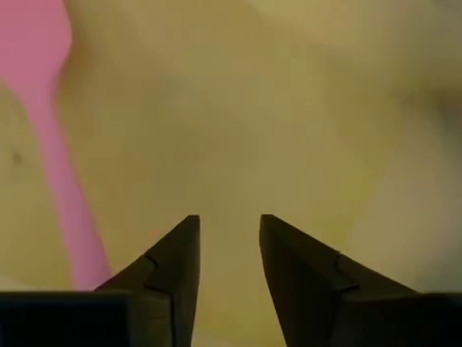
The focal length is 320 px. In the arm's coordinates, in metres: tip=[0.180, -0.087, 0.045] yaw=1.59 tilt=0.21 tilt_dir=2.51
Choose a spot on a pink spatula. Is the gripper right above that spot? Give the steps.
Pink spatula: at (46, 124)
Going straight down, the gripper lands at: (205, 189)
Offset right in the picture ≈ -0.074 m
Offset up in the picture ≈ 0.032 m
Picture right, in the arm's axes = (cos(yaw), sin(yaw)) = (cos(1.59), sin(1.59)) = (-0.019, 1.000)
Picture up, in the arm's axes = (-sin(yaw), cos(yaw)) = (-1.000, -0.019)
Move = offset right × picture right + offset up × picture up = -0.074 × (-0.019, 1.000) + 0.032 × (-1.000, -0.019) = (-0.031, -0.075) m
Target = tip + move = (0.180, -0.087) + (-0.031, -0.075) = (0.149, -0.162) m
Length of the move = √((-0.031)² + (-0.075)²) = 0.081 m
Lined up (within 0.02 m)? 0.081 ≥ 0.02, so no
